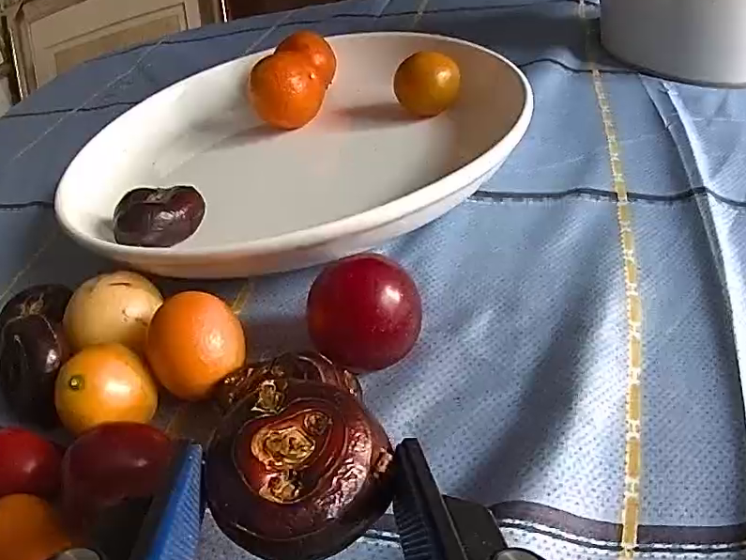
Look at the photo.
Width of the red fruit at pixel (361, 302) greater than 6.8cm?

no

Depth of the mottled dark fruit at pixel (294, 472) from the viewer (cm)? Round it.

11cm, roughly.

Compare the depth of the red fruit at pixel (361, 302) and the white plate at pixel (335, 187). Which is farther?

The white plate, I'd say.

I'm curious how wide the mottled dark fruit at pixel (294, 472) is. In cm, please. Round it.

4cm

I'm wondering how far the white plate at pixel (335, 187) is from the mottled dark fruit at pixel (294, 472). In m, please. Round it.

0.19m or so.

